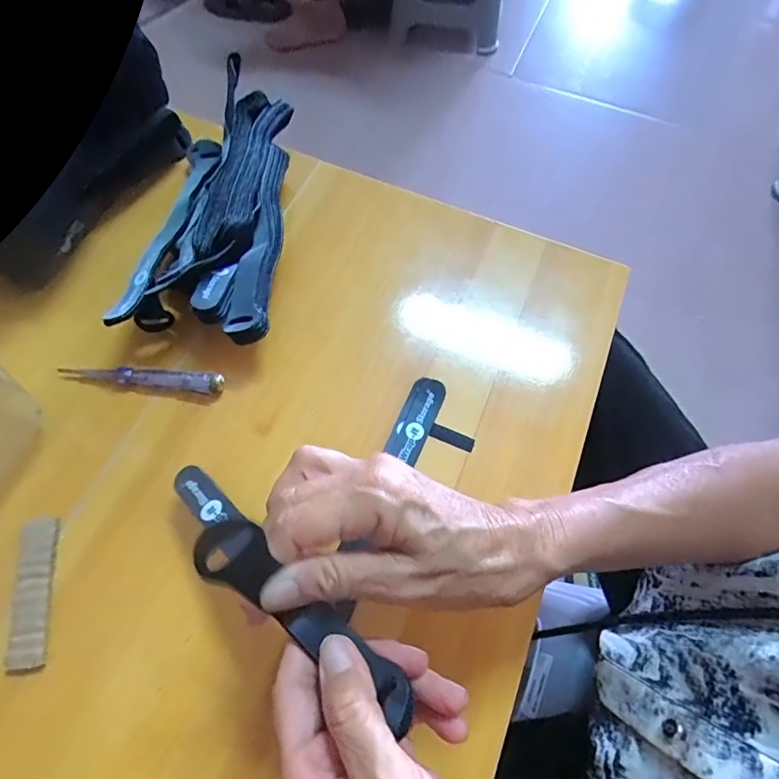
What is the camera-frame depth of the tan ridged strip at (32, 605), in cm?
29.7
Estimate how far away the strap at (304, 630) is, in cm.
20.6
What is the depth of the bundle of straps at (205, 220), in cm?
40.4
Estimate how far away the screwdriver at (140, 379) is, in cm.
35.5
